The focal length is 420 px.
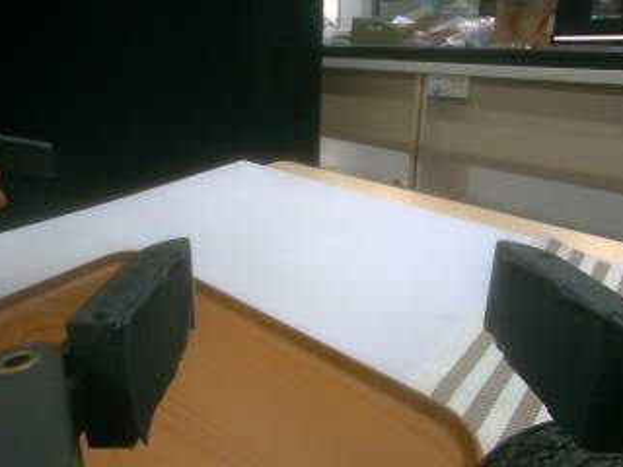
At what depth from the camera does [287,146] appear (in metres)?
1.44

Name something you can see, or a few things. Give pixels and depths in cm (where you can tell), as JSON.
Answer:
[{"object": "striped placemat", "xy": [491, 359]}, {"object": "tray", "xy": [259, 388], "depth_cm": 27.8}]

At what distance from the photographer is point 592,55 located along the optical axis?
3.174ft

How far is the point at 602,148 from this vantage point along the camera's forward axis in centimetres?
130.5

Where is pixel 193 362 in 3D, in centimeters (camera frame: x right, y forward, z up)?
(-8.4, 30.0, -9.3)

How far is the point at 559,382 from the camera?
0.235 ft

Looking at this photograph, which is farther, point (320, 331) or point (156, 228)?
point (156, 228)

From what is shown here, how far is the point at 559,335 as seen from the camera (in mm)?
71

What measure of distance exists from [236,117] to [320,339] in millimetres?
1041

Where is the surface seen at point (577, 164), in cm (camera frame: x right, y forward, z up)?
(84.9, 136.5, 22.1)

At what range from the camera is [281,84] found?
1357mm

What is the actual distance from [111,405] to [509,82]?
5.285ft

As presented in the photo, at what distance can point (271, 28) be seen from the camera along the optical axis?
1280mm

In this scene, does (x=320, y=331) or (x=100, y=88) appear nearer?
(x=320, y=331)

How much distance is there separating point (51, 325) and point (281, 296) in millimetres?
191

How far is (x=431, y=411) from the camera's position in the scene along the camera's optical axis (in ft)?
0.83

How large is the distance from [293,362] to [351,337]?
5.4 centimetres

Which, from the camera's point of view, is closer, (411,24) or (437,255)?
(437,255)
